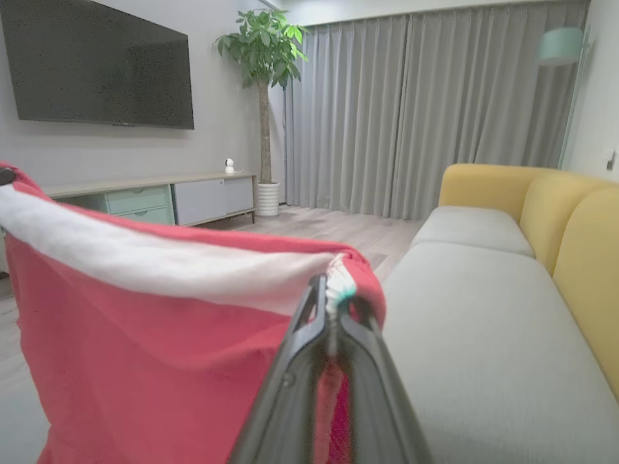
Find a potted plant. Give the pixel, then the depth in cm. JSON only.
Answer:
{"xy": [265, 51], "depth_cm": 317.4}

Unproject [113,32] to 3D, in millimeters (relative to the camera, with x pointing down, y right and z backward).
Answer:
(-1281, -1255, -2162)

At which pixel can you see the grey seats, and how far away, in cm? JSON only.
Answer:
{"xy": [483, 322], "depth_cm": 72.4}

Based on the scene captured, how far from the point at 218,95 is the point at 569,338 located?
3230 millimetres

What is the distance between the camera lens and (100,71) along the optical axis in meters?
2.12

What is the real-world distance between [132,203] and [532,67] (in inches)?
137.36

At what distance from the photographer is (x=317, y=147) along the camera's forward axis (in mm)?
4022

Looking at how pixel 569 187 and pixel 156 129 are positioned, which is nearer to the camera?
pixel 569 187

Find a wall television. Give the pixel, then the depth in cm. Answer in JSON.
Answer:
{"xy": [96, 64], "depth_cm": 208.9}

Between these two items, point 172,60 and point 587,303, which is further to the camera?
point 172,60

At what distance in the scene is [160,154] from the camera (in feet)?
8.77

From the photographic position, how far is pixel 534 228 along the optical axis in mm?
1603

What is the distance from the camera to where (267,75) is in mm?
3319

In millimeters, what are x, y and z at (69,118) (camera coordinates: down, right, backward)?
(-675, -1422, -1987)

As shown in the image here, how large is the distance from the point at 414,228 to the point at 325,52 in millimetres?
2221

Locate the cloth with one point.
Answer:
(173, 334)

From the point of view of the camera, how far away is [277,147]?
407.2cm

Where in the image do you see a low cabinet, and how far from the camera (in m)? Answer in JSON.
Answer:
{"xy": [173, 199], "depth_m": 2.410}

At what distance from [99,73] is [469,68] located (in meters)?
3.06

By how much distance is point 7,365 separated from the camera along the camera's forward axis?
1127 mm

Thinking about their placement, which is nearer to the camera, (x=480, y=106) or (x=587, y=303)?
(x=587, y=303)

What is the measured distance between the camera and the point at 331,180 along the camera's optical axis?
4035 millimetres
